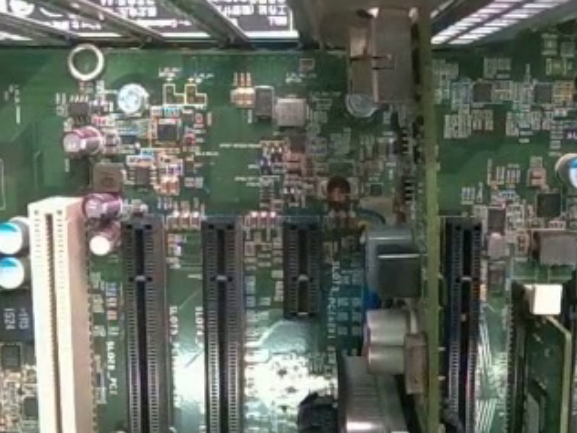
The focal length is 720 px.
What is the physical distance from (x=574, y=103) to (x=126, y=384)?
0.454 feet

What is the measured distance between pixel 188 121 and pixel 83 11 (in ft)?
0.190

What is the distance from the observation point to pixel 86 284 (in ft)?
0.623

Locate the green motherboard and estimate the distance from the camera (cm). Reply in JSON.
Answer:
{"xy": [232, 123], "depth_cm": 18.5}

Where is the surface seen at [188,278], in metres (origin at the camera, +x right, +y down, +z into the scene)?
(-0.026, 0.016, 0.191)

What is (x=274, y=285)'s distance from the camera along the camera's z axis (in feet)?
0.627

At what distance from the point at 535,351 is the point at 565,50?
0.253 ft

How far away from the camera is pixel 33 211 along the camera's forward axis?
7.01 inches

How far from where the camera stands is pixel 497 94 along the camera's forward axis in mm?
181

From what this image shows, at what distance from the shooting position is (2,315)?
0.629 feet

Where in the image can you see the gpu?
(430, 212)

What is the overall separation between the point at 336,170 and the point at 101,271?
0.066 m

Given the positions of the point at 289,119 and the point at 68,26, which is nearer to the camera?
the point at 68,26

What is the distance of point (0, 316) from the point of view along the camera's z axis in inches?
7.56

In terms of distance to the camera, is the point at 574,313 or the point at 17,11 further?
the point at 574,313

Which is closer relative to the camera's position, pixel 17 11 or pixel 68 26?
pixel 17 11

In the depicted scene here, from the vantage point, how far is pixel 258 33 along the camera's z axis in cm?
16.9

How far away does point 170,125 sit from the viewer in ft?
0.610

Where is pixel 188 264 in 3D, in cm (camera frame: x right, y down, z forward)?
(-2.6, 1.2, 19.1)
